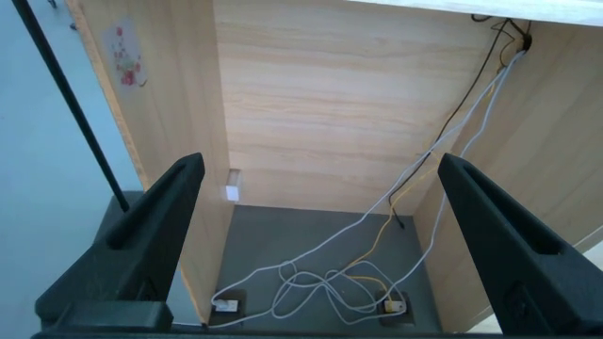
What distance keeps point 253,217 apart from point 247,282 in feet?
0.80

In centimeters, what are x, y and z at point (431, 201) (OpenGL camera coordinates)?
(48.1, -5.1, -111.0)

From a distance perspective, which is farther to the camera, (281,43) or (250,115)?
(250,115)

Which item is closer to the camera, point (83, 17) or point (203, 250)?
point (83, 17)

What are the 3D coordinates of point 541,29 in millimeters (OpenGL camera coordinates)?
(537, 348, -676)

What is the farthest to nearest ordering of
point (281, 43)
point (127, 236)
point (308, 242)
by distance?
1. point (308, 242)
2. point (281, 43)
3. point (127, 236)

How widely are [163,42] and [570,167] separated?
0.74 m

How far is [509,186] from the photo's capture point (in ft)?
2.48

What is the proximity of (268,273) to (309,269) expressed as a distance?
141 mm

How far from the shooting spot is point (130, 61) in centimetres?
32.0

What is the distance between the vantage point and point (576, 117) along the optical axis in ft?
1.93

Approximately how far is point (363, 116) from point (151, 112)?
65.6 centimetres

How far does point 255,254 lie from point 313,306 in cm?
25.8

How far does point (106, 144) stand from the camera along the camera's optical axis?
1.30 m

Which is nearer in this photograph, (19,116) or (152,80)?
(152,80)

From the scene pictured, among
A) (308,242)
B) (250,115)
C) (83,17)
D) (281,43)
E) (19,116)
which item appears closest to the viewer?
(83,17)

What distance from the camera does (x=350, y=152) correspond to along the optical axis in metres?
1.02

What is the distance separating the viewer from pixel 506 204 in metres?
0.10

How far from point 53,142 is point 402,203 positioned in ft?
4.66

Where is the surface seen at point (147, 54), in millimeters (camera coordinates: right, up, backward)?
(-171, 155, -364)

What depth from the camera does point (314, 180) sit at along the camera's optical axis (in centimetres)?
111.7

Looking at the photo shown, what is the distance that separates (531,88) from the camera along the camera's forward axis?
689mm

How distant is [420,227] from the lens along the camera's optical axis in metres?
1.18
